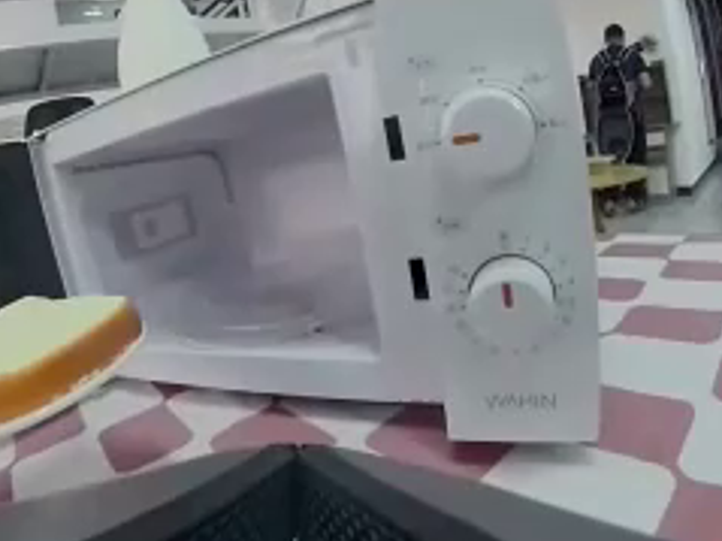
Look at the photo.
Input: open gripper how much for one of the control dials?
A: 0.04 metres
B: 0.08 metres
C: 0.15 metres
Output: A: 0.04 metres
